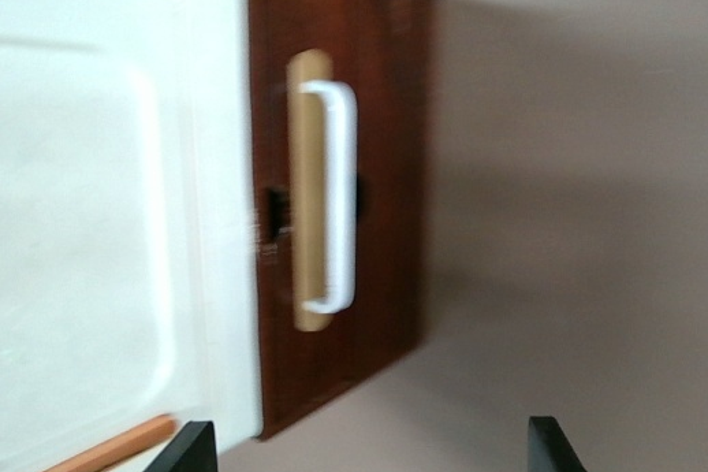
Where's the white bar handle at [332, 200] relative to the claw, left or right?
Left.
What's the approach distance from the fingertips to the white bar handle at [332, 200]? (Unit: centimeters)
Around 21.5 centimeters.
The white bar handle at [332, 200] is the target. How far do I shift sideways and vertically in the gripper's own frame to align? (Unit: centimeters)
Left by 3.9 centimeters, up by 3.9 centimeters.
